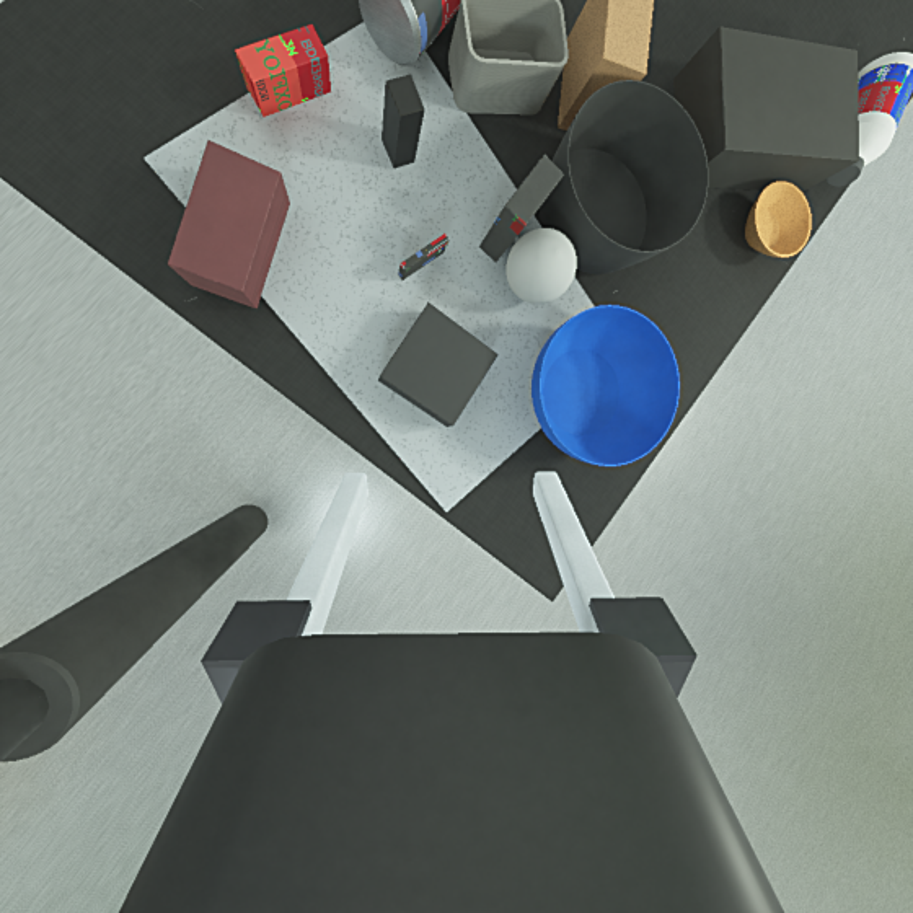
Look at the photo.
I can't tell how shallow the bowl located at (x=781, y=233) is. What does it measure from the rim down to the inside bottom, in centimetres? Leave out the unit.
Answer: 2.3
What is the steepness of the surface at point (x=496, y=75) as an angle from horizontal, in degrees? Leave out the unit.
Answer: 90
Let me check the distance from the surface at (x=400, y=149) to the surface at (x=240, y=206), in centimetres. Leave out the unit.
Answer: 15.0
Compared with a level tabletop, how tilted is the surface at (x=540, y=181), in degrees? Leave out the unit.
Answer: 0
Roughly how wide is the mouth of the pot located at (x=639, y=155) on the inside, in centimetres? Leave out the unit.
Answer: 14.7
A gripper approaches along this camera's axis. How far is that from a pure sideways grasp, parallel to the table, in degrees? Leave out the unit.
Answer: 76
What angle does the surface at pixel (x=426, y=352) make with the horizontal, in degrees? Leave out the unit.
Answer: 0
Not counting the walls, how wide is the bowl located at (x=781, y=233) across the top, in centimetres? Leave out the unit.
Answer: 8.0
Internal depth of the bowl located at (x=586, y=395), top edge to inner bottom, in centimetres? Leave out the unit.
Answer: 5.4
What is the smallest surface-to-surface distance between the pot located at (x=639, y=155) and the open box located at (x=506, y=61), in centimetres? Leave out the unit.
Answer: 4.1
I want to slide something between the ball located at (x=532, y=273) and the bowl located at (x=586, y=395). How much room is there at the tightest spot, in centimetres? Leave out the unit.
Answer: 2.5
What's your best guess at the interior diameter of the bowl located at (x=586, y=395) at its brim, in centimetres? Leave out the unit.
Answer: 15.1
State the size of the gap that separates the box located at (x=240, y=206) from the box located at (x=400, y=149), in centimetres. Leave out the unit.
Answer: 10.3
